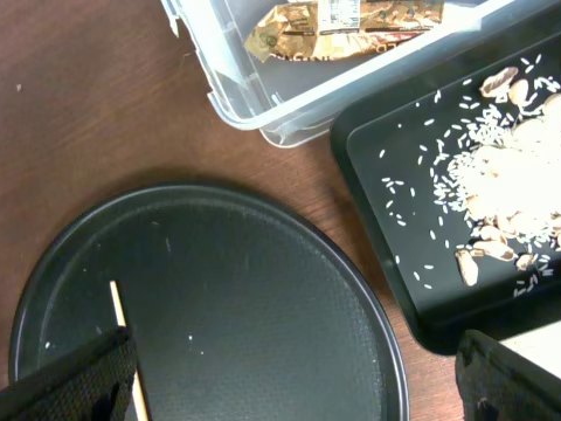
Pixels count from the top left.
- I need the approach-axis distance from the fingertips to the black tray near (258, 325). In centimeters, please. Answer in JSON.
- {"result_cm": 17.9}
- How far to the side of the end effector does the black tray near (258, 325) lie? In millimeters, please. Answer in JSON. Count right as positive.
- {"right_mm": -30}
